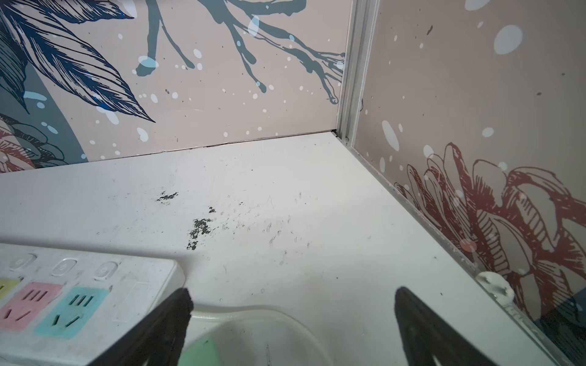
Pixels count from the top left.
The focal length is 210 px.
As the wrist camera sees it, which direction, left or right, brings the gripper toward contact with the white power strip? left
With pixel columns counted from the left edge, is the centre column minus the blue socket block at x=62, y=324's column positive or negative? positive
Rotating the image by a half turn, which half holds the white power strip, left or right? right
